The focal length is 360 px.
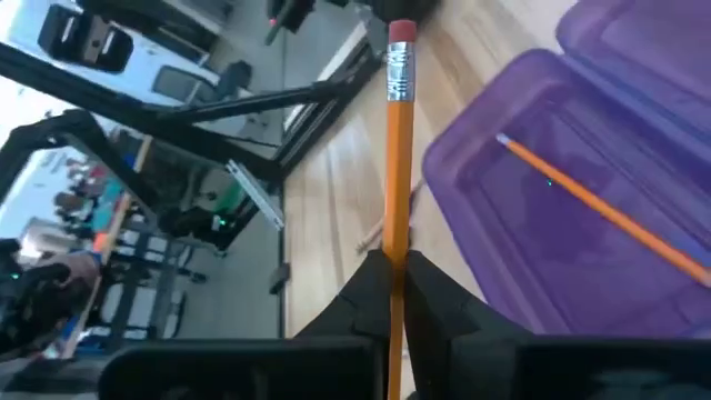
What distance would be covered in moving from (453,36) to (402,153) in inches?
15.70

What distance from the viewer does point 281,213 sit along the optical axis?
0.649 m

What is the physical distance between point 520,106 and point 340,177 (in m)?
0.281

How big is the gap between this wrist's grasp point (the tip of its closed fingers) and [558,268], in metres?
0.187

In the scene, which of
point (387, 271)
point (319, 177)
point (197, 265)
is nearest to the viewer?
point (387, 271)

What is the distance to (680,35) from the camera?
0.763 ft

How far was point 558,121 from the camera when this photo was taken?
28.1 centimetres

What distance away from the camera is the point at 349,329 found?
0.061 metres

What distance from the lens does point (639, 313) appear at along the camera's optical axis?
0.201m

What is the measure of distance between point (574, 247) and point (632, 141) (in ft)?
0.254

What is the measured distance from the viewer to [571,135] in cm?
26.9

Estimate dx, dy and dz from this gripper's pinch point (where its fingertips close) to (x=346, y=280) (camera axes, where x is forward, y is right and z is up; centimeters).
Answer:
(32.5, -2.3, -7.6)

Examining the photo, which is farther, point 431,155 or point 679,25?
point 431,155

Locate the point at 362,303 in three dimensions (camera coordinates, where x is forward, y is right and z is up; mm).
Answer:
(70, 1, -20)

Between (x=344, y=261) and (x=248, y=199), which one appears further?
(x=248, y=199)

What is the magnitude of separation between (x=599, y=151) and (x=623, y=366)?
0.261 m

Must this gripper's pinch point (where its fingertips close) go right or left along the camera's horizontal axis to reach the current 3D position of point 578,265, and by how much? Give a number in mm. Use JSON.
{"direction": "right", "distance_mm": 135}

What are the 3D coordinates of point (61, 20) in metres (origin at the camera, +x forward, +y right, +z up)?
(0.255, -0.210, 0.129)

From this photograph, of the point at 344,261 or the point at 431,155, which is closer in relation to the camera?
the point at 431,155

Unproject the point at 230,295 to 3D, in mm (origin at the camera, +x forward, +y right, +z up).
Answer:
(3155, -1101, -814)

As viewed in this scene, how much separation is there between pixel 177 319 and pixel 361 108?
13.887 feet

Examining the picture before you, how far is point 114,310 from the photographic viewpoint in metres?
3.337

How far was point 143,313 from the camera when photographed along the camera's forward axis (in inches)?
131.76

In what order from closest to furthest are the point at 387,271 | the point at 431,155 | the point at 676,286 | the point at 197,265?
the point at 387,271 → the point at 676,286 → the point at 431,155 → the point at 197,265

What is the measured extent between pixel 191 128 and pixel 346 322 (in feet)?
2.020

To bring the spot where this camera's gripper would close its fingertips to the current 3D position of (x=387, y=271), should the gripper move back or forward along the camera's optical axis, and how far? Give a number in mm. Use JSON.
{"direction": "back", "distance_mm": 21}

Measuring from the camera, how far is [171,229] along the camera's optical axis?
755mm
